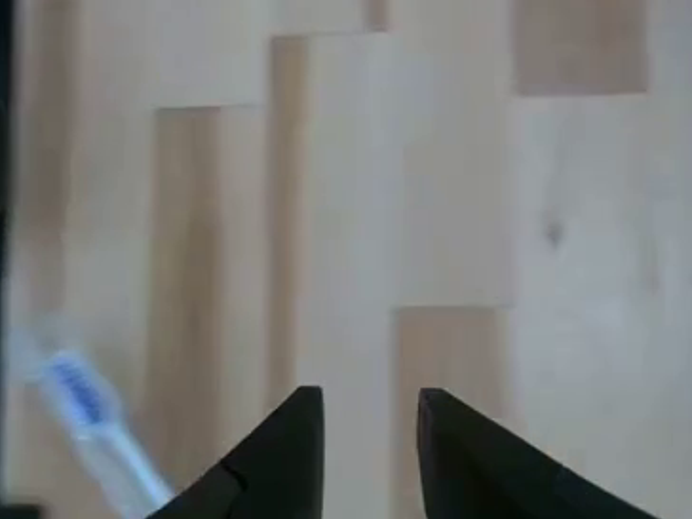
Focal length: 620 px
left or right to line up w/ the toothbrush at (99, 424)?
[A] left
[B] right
A
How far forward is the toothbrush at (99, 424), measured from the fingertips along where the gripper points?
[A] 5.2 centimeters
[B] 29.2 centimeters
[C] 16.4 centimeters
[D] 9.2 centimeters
D
